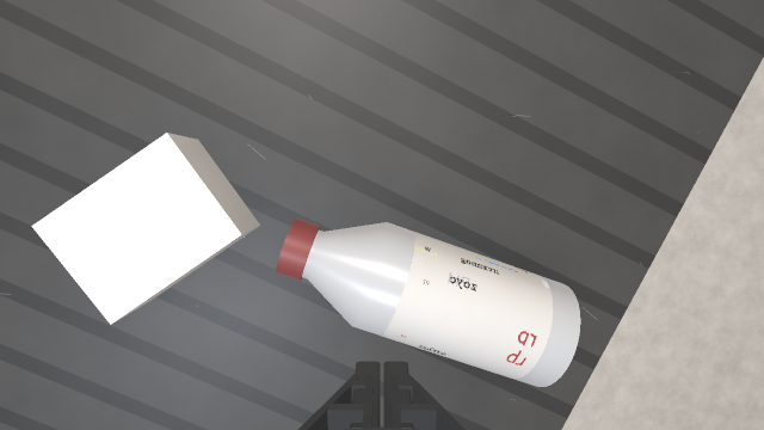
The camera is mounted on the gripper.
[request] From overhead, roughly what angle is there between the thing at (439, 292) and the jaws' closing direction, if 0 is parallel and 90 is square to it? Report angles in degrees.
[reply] 20°
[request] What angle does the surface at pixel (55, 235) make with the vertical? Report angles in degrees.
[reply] 90°
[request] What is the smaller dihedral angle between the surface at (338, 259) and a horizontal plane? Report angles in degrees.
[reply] 32°
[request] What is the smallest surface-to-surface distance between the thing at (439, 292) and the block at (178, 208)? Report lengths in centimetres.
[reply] 2.1 cm
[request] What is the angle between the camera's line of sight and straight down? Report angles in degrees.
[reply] 6°
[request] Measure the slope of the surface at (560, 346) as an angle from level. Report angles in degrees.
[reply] 4°
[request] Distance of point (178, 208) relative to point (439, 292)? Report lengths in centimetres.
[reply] 13.2 cm
